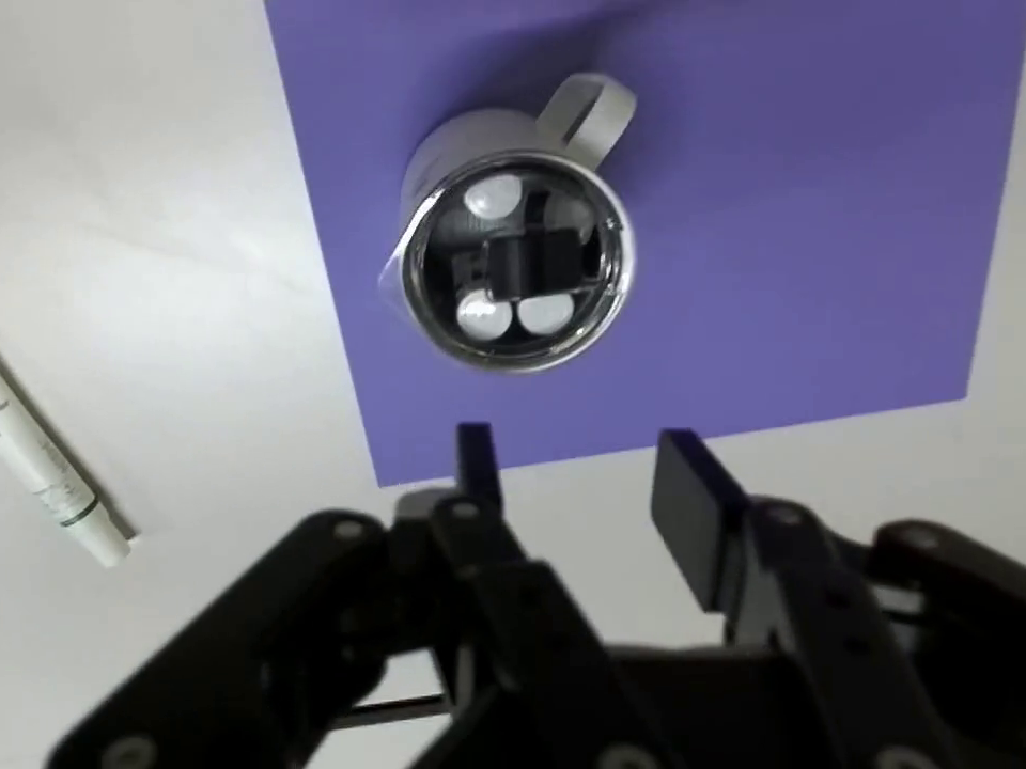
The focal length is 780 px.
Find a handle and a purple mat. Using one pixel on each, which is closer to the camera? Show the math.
Handle: pixel (604, 123), depth ≈ 27.9 cm
Purple mat: pixel (775, 279), depth ≈ 39.3 cm
Depths: 27.9 < 39.3
Closer: handle
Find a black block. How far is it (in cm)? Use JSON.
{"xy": [534, 265], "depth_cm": 28.4}
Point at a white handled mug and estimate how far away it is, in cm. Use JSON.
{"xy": [511, 223], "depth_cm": 29.4}
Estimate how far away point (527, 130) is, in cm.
30.0
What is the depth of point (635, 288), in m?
0.393
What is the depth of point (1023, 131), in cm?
36.5
